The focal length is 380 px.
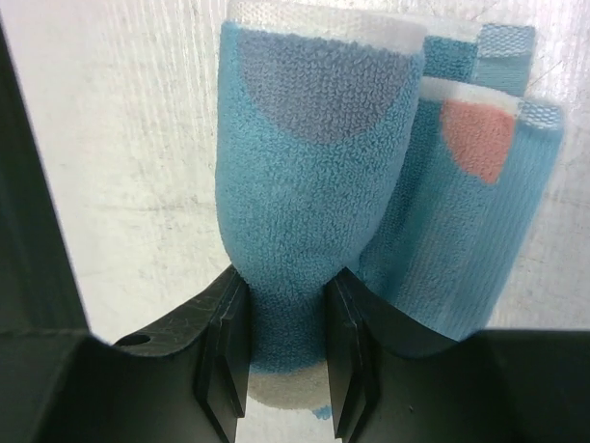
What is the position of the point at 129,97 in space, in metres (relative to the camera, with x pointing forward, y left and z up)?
(0.178, 0.079, 0.059)

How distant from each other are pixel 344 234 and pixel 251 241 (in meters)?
0.027

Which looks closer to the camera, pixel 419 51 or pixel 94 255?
pixel 419 51

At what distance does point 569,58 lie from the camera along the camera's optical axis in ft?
0.364

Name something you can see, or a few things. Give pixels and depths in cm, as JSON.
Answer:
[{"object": "roll", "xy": [311, 179], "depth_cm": 9.8}]

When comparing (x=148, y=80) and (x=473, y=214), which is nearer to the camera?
(x=473, y=214)

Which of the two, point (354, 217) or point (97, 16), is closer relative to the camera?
point (354, 217)

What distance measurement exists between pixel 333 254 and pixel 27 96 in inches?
7.90

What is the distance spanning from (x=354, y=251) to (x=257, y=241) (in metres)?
0.031

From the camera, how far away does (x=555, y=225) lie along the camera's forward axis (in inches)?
5.04

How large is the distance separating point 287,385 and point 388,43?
0.111m

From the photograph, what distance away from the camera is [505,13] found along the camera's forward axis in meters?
0.113

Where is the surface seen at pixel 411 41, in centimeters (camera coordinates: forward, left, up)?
(9.0, -2.8, 4.3)

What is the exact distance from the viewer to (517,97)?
11.6 cm

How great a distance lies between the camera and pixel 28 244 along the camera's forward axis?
256mm

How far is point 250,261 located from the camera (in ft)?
0.366

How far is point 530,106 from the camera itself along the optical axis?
0.377 ft

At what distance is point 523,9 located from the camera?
0.364ft
